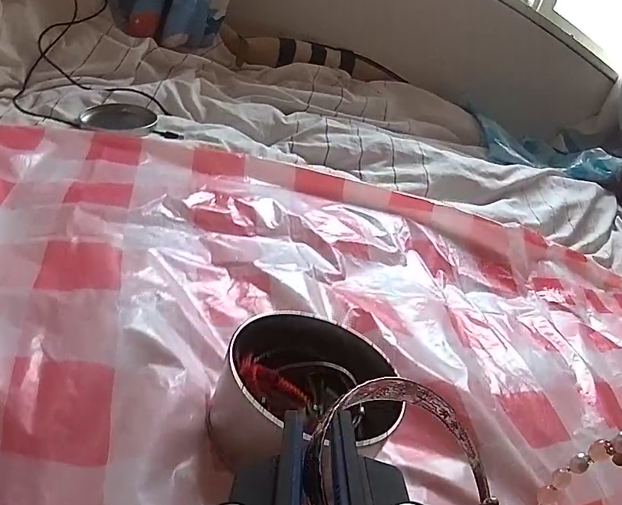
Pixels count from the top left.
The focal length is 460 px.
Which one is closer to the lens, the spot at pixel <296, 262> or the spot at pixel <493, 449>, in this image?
The spot at pixel <493, 449>.
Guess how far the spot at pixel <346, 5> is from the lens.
Approximately 37.7in.
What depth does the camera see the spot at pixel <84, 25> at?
Approximately 24.6in.
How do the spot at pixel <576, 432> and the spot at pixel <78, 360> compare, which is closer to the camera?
The spot at pixel <78, 360>.
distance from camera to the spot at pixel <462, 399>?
Approximately 11.3in.
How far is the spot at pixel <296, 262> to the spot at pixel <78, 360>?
Approximately 8.0in.
